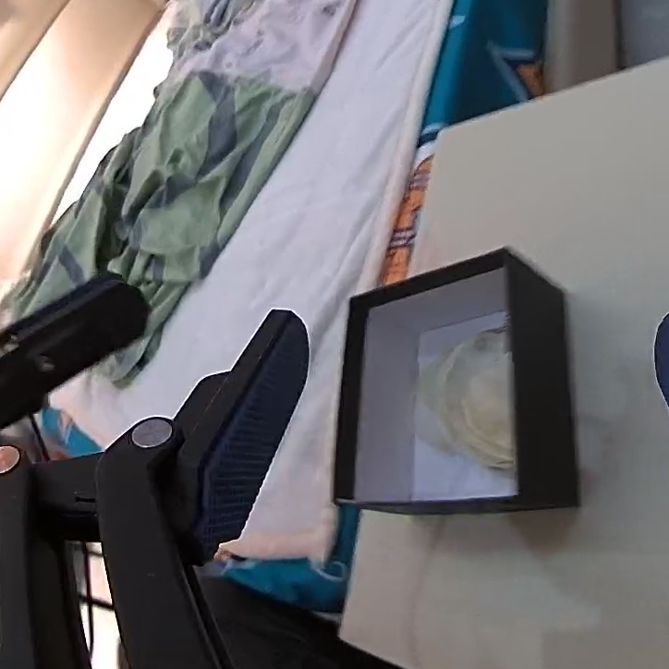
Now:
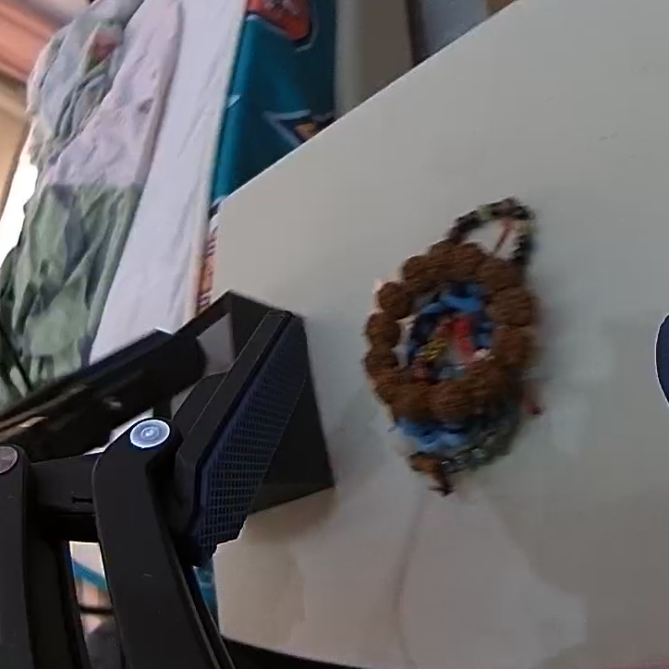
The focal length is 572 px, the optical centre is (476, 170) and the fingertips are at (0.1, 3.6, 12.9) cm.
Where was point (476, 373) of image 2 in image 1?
out of view
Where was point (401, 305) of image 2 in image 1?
out of view
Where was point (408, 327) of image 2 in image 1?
out of view
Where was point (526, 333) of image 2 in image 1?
out of view
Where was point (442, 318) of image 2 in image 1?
out of view
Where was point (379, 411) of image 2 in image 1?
out of view
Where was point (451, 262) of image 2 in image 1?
out of view
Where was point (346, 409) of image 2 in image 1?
[619, 419]
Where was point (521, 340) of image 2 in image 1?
out of view
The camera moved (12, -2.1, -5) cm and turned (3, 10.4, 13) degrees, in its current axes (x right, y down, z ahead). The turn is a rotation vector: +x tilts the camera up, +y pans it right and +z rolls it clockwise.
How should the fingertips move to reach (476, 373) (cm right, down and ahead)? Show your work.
Same point in image 1: out of view, so can't triangulate
Estimated depth ~ 22.5 cm
Right of the camera ~ 0.0 cm
Down from the camera ~ 8.4 cm
From the fingertips = (right, down, depth) - fingertips = (0.0, 8.4, 22.5) - (0.1, 3.6, 12.9) = (-0.1, 4.8, 9.6) cm
Between the fingers? no
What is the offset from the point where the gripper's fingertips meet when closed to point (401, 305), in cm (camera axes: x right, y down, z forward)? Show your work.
Same point in image 1: out of view, so can't triangulate
Estimated depth ~ 27.6 cm
Right of the camera ~ -3.7 cm
Down from the camera ~ 6.7 cm
From the fingertips = (right, down, depth) - fingertips = (-3.7, 6.7, 27.6) - (0.1, 3.6, 12.9) = (-3.8, 3.1, 14.7) cm
Between the fingers? no
